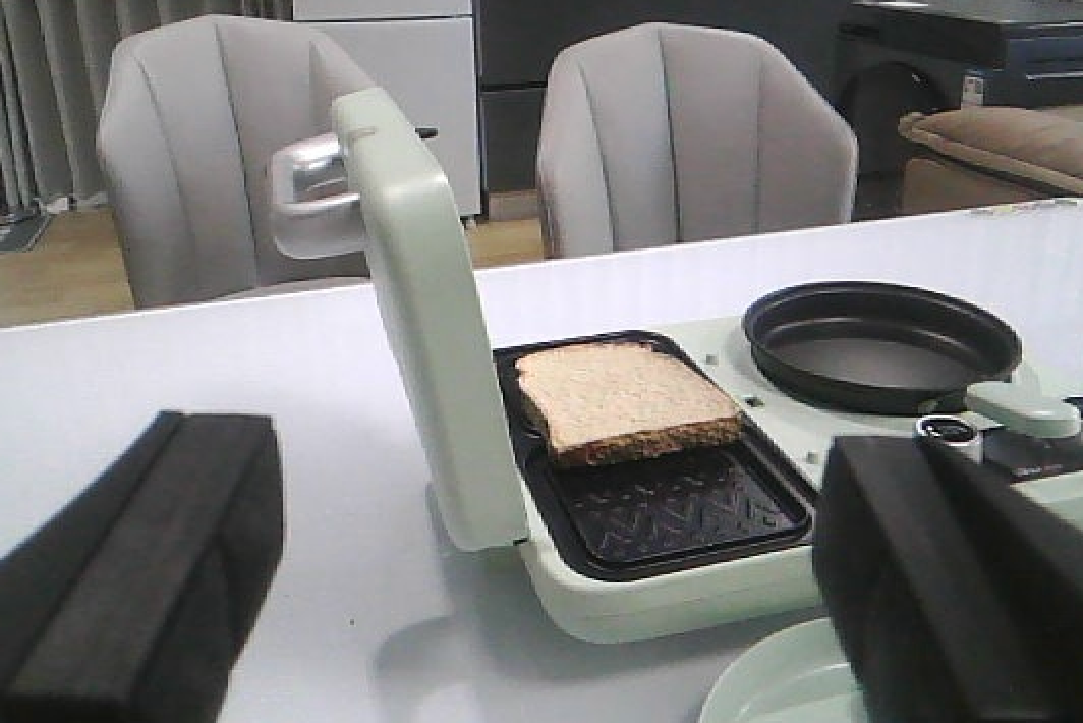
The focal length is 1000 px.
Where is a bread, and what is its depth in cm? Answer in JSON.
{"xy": [605, 402], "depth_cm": 55.6}
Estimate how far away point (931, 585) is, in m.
0.085
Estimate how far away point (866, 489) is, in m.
0.097
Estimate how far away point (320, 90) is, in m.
1.726
